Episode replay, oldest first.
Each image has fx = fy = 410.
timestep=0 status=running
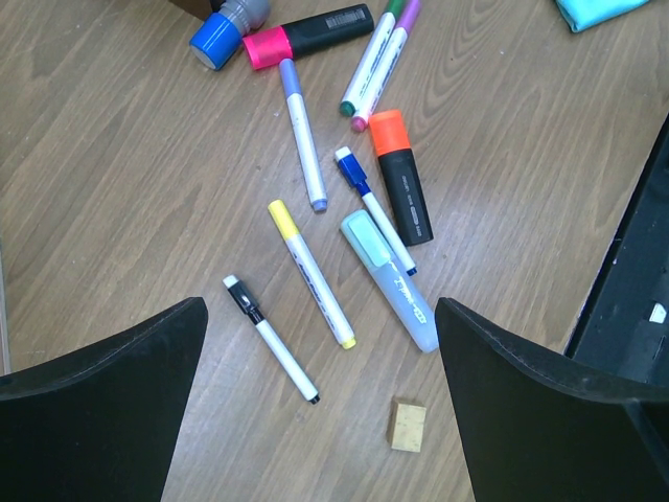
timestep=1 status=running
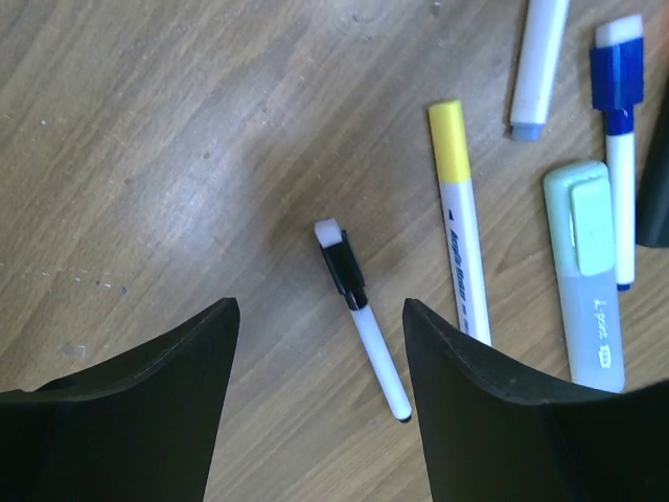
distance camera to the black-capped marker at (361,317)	0.18 meters.
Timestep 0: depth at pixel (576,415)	0.06 meters.
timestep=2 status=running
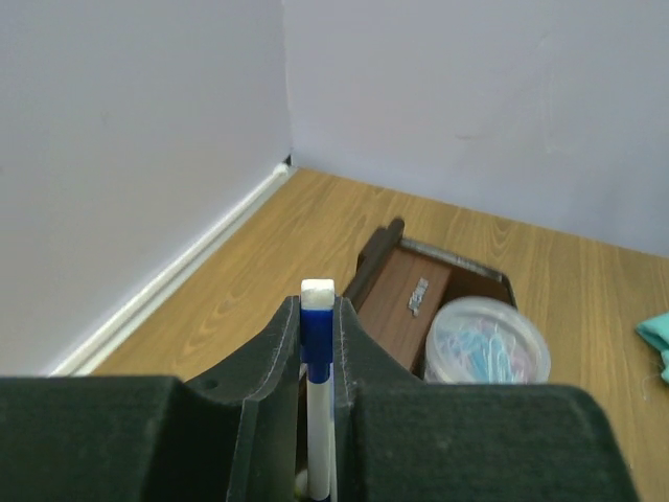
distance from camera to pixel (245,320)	0.39 meters.
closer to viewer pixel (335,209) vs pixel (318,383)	Pixel (318,383).
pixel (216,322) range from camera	0.39 meters.
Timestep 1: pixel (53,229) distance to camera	0.17 meters.
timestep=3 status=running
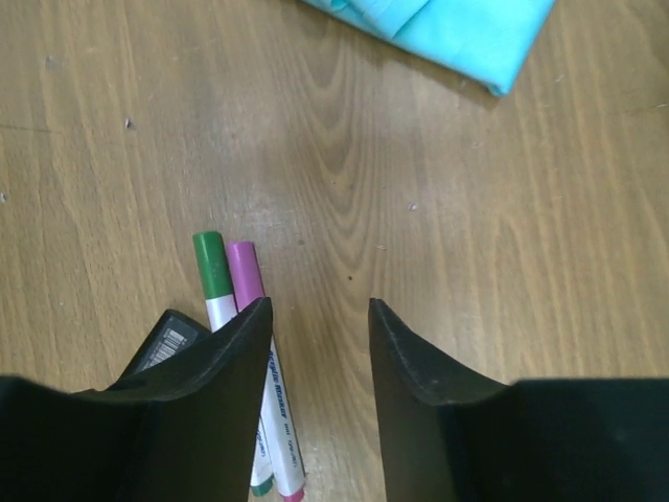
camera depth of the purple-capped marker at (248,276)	0.18 meters.
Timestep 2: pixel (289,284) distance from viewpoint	0.43 meters.
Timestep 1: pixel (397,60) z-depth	0.15 meters.
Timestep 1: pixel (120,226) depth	0.17 meters.
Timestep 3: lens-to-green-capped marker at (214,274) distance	0.18 meters.
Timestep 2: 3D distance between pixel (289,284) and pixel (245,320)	0.06 meters.
